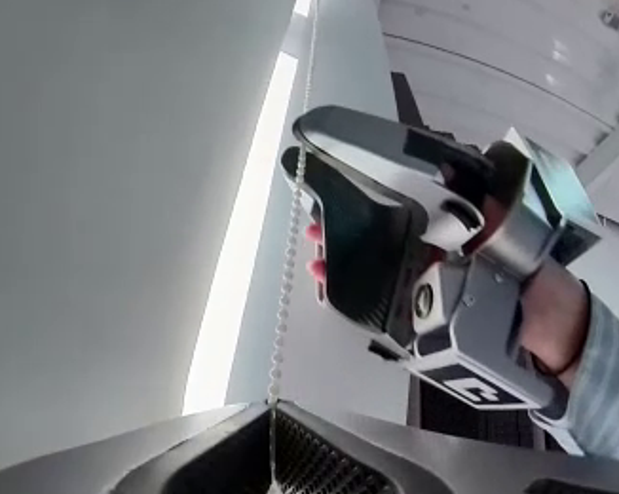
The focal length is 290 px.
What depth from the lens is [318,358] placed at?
211mm

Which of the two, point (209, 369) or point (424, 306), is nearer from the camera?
point (424, 306)

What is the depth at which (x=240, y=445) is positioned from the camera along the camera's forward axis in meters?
0.077

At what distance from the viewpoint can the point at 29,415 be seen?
0.120 meters

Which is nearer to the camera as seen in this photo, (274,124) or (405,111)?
(274,124)

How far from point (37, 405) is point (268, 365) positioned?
0.172m

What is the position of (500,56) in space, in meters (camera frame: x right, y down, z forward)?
(1.163, -1.132, 1.421)

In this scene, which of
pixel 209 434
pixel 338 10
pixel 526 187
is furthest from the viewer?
pixel 338 10

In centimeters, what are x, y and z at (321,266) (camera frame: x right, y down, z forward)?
(0.8, 1.2, 17.4)

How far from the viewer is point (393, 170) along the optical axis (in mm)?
132

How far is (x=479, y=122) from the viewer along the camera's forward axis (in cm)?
182.0

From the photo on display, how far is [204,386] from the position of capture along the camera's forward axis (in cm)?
18.8

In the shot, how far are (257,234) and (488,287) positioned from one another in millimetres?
188

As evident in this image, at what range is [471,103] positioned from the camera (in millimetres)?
1722

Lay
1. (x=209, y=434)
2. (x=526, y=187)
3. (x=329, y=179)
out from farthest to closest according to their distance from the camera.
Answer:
(x=329, y=179) > (x=526, y=187) > (x=209, y=434)

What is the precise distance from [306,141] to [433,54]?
1.912 meters

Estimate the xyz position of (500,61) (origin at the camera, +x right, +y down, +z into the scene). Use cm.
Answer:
(117.5, -111.1, 144.9)

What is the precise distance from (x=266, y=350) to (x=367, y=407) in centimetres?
8.8

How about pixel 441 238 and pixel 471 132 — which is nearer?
pixel 441 238

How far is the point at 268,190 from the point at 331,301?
0.153 meters

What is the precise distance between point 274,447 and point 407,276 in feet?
0.396

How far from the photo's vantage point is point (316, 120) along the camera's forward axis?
0.458 ft

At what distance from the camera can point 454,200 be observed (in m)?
0.131
